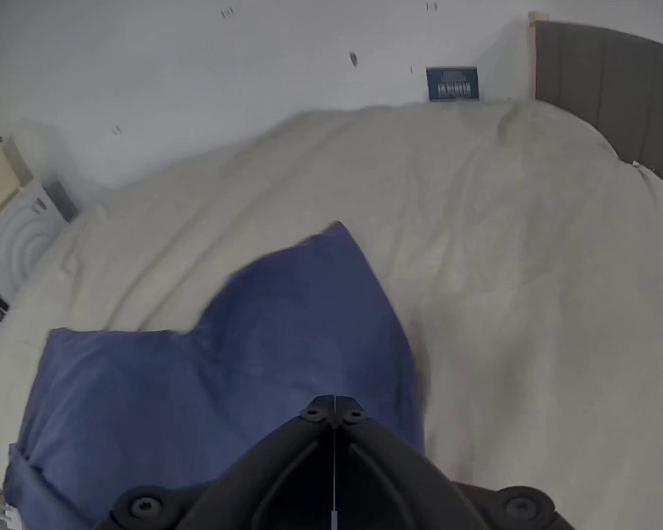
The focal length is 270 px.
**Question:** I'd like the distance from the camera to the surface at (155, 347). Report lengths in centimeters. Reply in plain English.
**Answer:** Roughly 25.2 cm from the viewpoint.

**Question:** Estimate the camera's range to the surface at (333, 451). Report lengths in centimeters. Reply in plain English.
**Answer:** Somewhere near 7.6 cm.

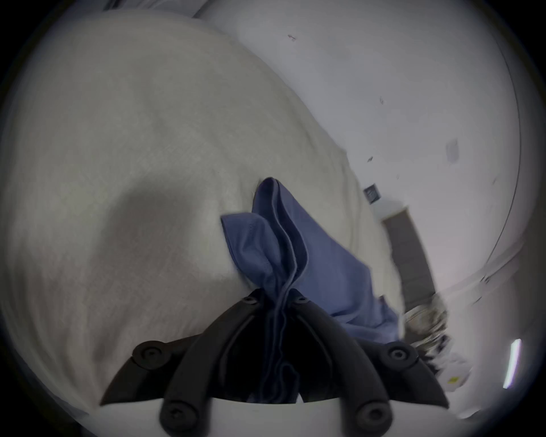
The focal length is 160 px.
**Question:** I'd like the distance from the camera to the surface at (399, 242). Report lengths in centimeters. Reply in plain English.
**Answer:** Roughly 101.8 cm from the viewpoint.

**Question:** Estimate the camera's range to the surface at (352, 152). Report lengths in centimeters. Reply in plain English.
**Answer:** Somewhere near 101.4 cm.

